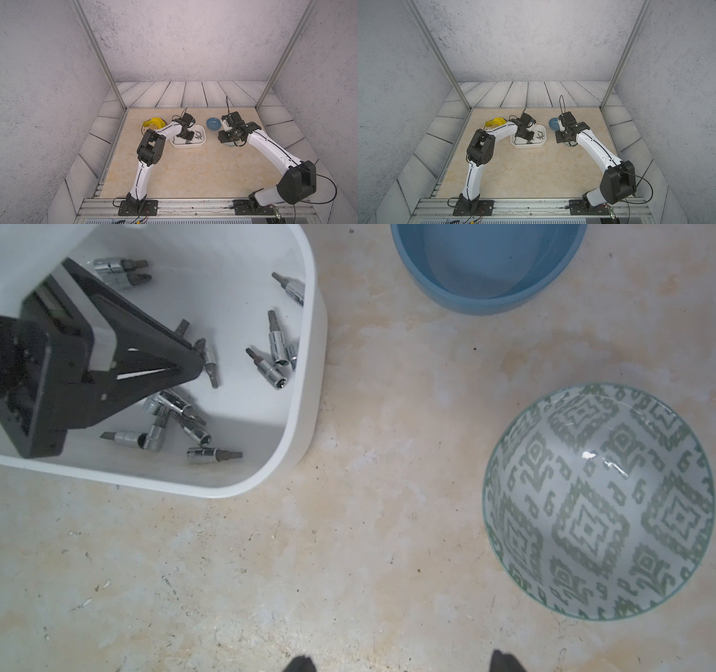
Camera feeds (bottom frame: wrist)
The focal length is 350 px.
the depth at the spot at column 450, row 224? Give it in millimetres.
243 millimetres

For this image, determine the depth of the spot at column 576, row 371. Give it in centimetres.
22.2 centimetres

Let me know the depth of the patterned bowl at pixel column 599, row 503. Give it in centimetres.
20.6 centimetres

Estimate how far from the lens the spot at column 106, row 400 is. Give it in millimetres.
203 millimetres

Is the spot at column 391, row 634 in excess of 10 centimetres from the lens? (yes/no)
Yes

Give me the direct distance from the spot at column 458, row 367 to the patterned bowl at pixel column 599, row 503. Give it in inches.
4.9 inches

